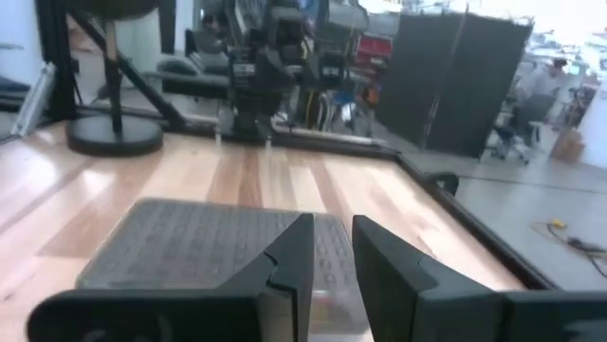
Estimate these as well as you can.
Q: Seen from the camera, which is farther off, the surface at (28, 213) or the surface at (388, 57)?
A: the surface at (388, 57)
Q: How much is the distance from the surface at (404, 31) to the surface at (579, 189)? Round it.
A: about 306 cm
Q: camera to the surface at (579, 189) distance pls
Round it.
A: about 394 cm
Q: Check the photo: how much farther is the surface at (390, 113) than the surface at (262, 249)? Round it.
A: about 417 cm
Q: Depth to the surface at (557, 42), please. Round it.
A: about 410 cm
Q: How much distance lies between the surface at (388, 57) and the surface at (262, 249), point to point? Round it.
A: about 462 cm
Q: What is the depth value of the surface at (404, 31)? Round it.
A: about 409 cm
Q: How far is the surface at (557, 42) from the surface at (28, 213)? Round it.
A: about 558 cm
